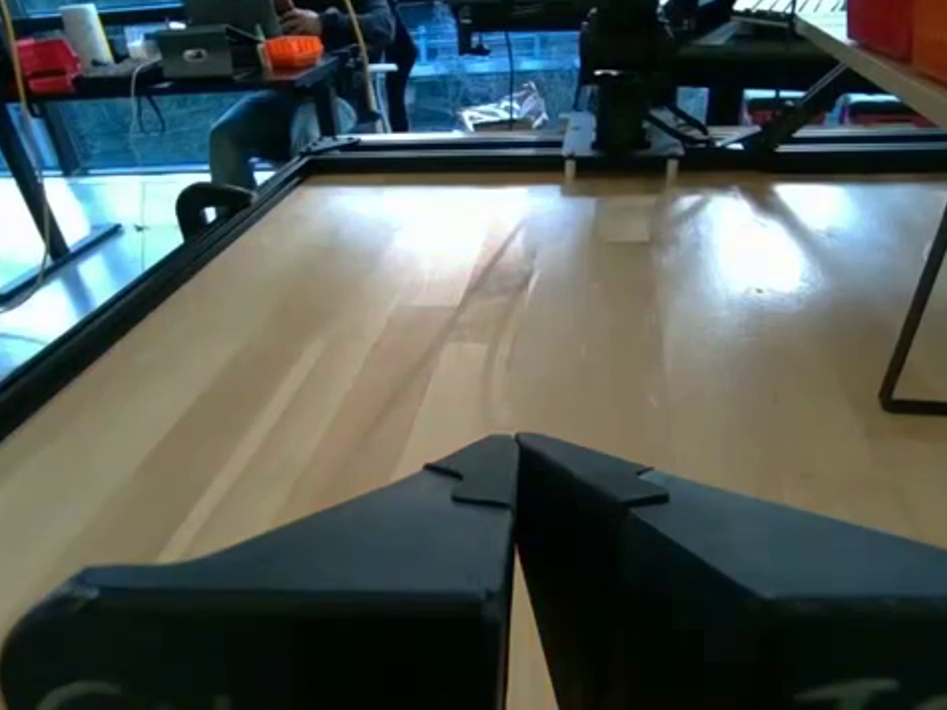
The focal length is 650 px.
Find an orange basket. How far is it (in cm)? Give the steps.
Position in the image: (296, 52)
Endpoints: (266, 52), (321, 52)
Apparent size = 321 - 266 = 55 px
Actual size ≈ 16.8 cm
Depth = focal length · actual size / apparent size = 650 · 16.8 / 55 = 198.5 cm
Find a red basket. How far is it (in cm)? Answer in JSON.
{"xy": [868, 28], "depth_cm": 43.0}
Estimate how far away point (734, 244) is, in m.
0.533
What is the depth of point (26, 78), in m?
1.932
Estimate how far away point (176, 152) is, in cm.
312.6
